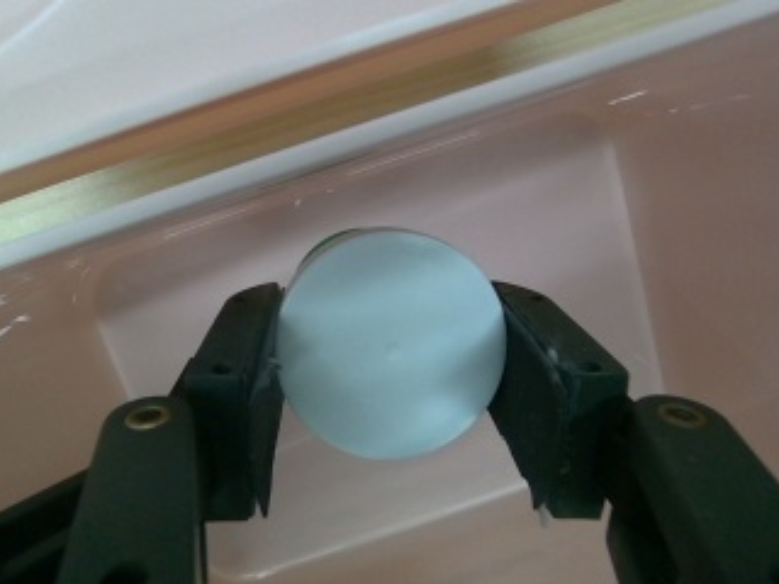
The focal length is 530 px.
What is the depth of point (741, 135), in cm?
15.0
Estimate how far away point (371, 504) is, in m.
0.220
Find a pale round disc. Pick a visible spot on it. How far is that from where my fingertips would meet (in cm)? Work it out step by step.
Where the fingertips would meet: at (378, 327), depth ≈ 11.4 cm
Pale round disc: at (393, 322), depth ≈ 8.6 cm
Ahead = object depth - fingertip depth = 8.6 - 11.4 = -2.8 cm
Right of the fingertips ≈ 0.0 cm
Down from the fingertips ≈ -0.3 cm
Total distance = √(ahead² + right² + down²) = √((-2.8)² + 0.0² + (-0.3)²) = 2.8 cm
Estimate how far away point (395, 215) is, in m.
0.196
